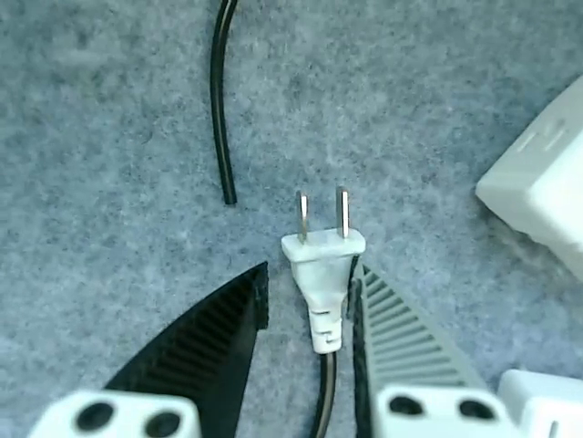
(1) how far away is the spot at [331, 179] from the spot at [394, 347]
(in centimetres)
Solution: 5.5 centimetres
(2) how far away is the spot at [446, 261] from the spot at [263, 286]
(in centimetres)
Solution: 5.9 centimetres
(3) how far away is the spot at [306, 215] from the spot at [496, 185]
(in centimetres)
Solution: 5.4 centimetres
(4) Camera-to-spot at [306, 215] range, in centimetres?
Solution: 12.8 centimetres
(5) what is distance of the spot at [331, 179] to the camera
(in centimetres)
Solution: 12.6 centimetres
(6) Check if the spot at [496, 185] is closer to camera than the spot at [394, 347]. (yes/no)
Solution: No
